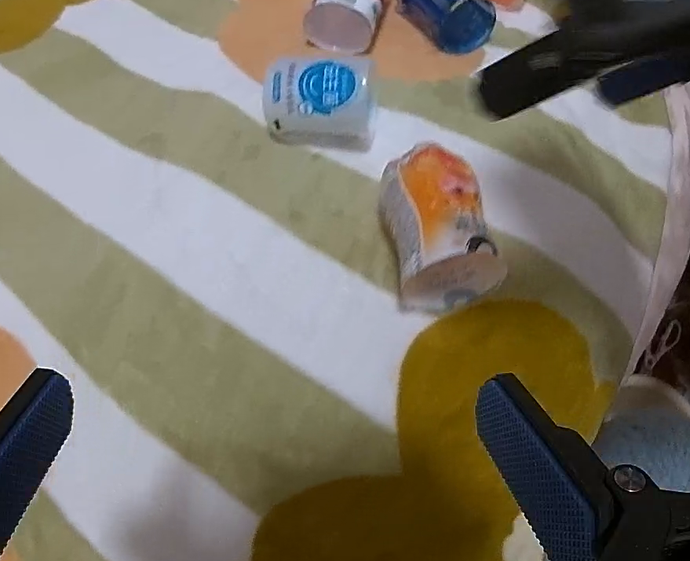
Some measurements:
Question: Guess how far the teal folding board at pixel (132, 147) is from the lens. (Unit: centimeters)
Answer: no teal folding board in view

Question: Let me know the depth of the blue cup at pixel (445, 6). (Unit: centimeters)
Answer: 36.7

